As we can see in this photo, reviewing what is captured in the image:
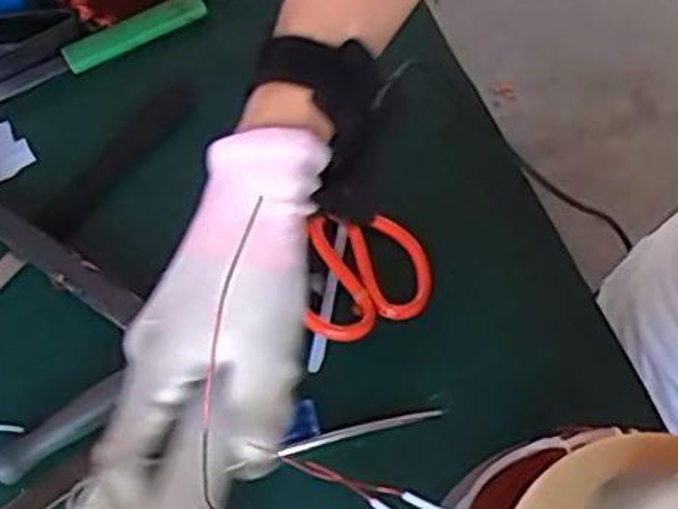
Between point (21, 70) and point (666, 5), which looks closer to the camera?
point (21, 70)

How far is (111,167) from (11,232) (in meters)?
0.083

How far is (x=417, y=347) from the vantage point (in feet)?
1.781

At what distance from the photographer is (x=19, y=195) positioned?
59.4 cm

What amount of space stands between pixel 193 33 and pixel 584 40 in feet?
3.835

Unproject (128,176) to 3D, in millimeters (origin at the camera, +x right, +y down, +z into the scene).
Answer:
(-151, -56, 612)

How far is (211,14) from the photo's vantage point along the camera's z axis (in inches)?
26.83

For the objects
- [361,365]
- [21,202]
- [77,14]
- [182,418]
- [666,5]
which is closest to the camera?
[182,418]

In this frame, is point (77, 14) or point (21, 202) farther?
point (77, 14)

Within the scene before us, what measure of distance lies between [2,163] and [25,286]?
10.8 centimetres

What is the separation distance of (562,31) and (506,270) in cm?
122.4

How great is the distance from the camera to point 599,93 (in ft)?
5.292

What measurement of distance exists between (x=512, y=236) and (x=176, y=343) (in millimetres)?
294

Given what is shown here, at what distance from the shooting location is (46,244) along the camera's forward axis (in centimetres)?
54.7

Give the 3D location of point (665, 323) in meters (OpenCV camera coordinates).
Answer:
(0.203, 0.043, 0.536)

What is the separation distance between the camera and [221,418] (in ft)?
1.115

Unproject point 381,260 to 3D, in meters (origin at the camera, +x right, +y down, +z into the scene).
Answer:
(0.027, 0.004, 0.553)

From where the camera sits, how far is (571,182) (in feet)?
4.846

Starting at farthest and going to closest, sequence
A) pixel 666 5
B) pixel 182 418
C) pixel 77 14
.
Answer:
1. pixel 666 5
2. pixel 77 14
3. pixel 182 418

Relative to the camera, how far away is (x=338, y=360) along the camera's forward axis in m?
0.522

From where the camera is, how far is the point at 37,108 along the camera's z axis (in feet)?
2.098

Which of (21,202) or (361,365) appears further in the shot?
(21,202)
